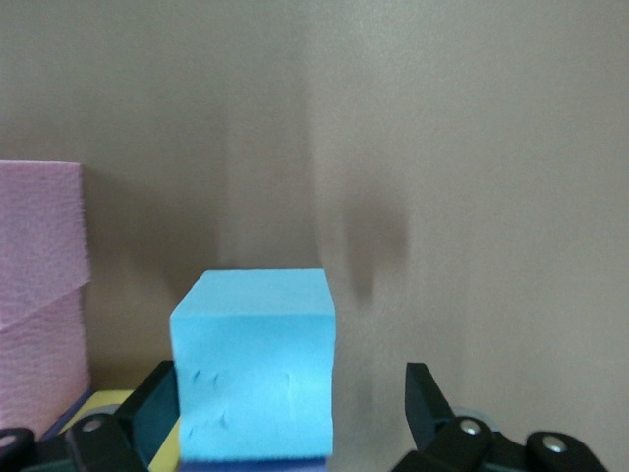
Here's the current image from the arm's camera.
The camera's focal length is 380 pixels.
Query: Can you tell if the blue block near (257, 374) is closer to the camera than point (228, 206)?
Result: yes
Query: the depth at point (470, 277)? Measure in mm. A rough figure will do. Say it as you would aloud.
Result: one hundred ninety-five millimetres
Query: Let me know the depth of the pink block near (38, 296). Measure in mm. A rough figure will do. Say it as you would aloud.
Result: one hundred fifty-six millimetres
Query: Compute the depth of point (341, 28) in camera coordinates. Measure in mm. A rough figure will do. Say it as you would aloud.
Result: one hundred seventy-one millimetres
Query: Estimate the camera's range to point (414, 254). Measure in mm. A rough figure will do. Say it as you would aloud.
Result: one hundred ninety-two millimetres
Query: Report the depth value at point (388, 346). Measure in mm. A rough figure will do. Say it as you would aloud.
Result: two hundred two millimetres
